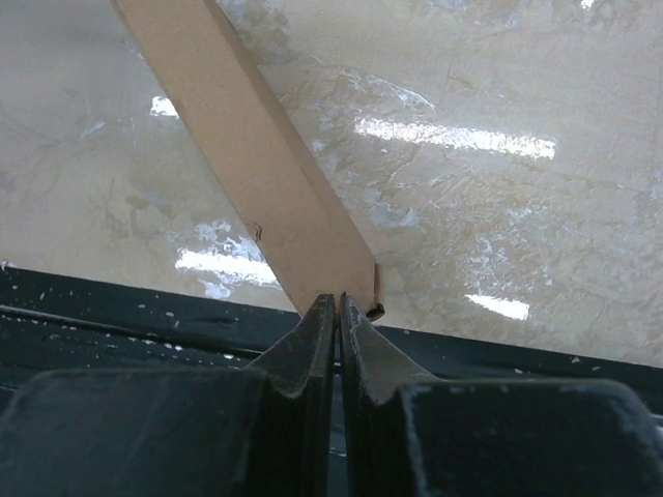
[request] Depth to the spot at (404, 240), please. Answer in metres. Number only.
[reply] 0.289
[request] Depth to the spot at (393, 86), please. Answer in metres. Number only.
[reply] 0.277
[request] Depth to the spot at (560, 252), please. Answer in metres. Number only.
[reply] 0.276
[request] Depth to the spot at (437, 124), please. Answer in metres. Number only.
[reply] 0.276
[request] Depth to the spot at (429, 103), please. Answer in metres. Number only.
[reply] 0.275
